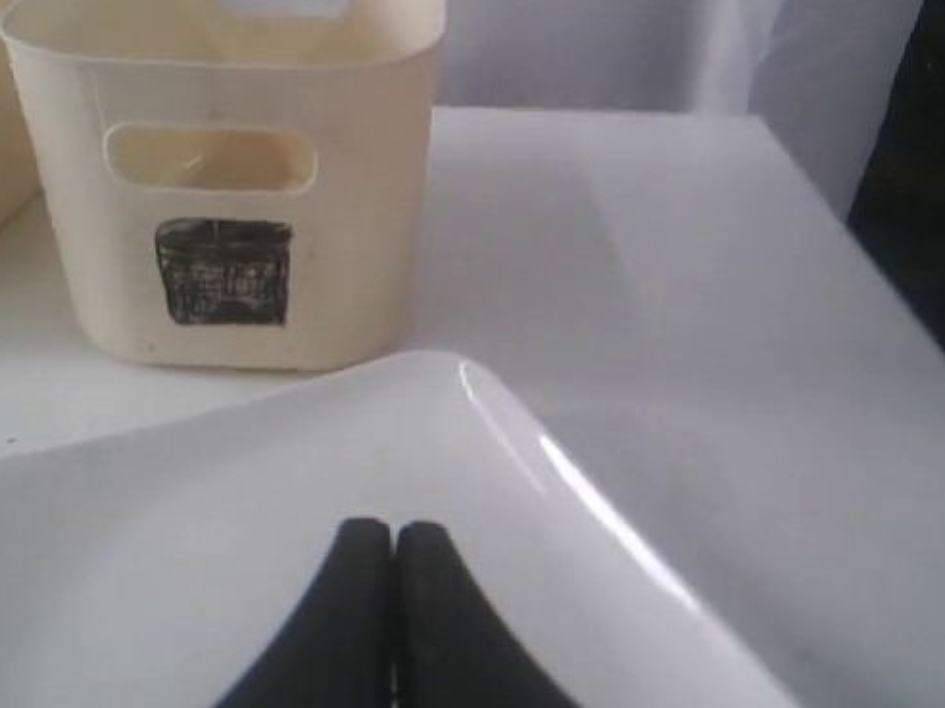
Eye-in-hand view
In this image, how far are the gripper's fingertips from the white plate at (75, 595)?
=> 9.0 in, roughly.
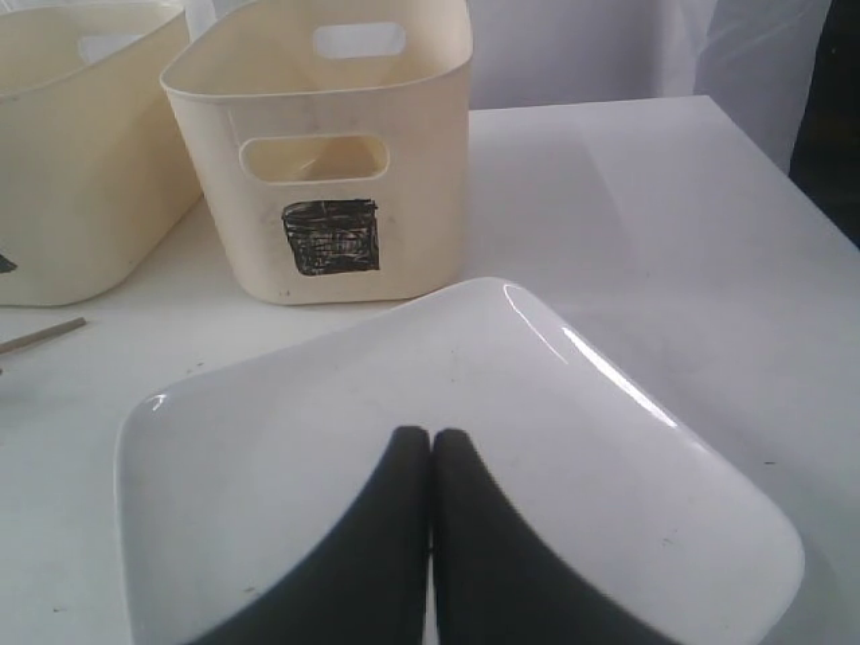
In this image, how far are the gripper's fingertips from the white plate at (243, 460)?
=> 8.9 in, roughly.
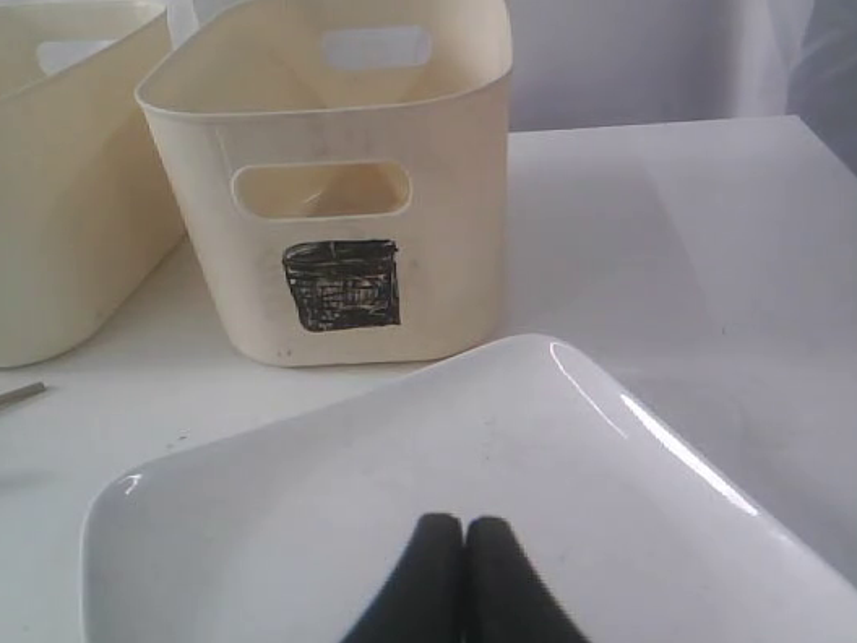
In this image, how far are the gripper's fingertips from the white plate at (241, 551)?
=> 9.0 in, roughly.
